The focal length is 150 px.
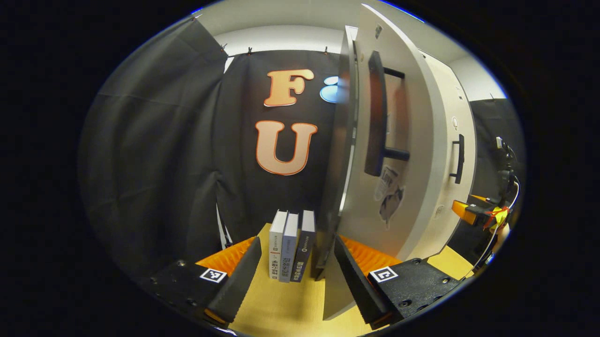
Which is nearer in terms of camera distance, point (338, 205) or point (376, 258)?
point (376, 258)

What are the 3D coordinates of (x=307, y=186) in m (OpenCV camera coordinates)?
(0.044, 0.092, 0.769)

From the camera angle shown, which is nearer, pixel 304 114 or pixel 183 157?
pixel 183 157

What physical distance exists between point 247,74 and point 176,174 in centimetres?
82.7

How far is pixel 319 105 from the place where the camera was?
708 mm

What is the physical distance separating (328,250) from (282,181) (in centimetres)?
50.4

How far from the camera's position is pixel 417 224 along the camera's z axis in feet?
0.269

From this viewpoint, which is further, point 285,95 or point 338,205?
point 285,95

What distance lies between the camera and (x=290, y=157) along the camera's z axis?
75.8cm

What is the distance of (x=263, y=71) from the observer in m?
0.757

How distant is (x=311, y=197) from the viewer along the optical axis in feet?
2.550

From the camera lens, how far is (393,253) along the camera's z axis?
0.095 metres

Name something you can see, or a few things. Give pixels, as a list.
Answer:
- wooden tabletop (281, 309)

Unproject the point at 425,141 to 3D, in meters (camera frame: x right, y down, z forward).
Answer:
(0.097, -0.025, 0.083)

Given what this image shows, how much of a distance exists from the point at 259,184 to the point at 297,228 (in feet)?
1.620

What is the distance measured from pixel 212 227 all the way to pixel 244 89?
38.20 inches

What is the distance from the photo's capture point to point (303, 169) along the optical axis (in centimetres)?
75.8

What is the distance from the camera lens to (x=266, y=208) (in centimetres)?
82.0
